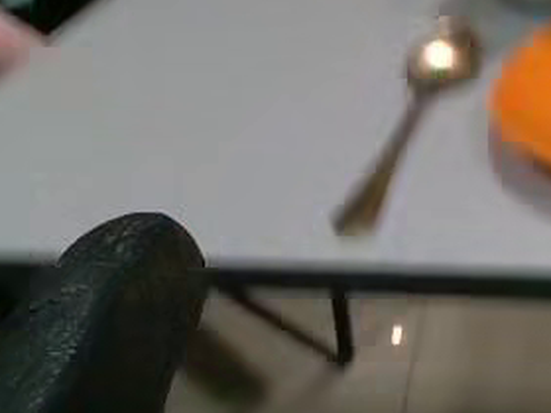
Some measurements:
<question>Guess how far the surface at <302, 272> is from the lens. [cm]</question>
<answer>32.0 cm</answer>
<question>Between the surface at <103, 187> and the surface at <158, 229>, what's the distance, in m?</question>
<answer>0.323 m</answer>
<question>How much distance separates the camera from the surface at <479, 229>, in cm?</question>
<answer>31.6 cm</answer>
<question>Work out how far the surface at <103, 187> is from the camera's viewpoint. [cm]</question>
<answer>41.0 cm</answer>
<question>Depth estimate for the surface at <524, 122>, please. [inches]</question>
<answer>13.6 in</answer>
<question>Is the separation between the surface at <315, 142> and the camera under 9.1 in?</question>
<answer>no</answer>
